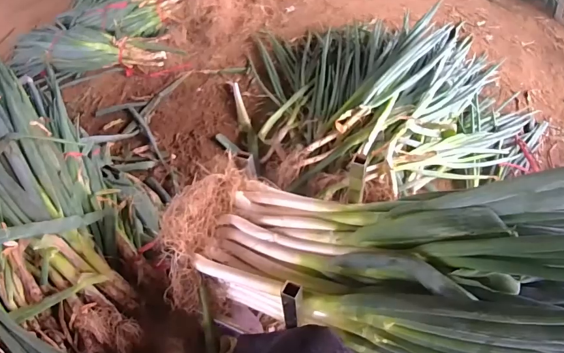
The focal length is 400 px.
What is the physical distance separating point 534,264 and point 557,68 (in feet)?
5.62

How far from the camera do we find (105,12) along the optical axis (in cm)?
168.4

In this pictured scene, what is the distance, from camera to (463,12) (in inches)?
74.51

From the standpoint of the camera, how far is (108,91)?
1.59 m

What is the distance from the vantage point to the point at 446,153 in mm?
1166

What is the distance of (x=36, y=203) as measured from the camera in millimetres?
762

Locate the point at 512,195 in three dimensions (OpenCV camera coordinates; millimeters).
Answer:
(334, 32, 513)

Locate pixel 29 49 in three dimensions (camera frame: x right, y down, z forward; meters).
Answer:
(-1.287, -0.638, 1.680)

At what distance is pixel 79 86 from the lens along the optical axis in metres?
1.65

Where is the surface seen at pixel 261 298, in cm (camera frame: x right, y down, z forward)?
(-3.7, 23.1, 73.4)

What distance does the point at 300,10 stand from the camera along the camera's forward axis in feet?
6.48

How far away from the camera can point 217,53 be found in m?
1.72

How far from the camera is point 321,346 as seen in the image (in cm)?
49.8

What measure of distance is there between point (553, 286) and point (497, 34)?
172.6cm
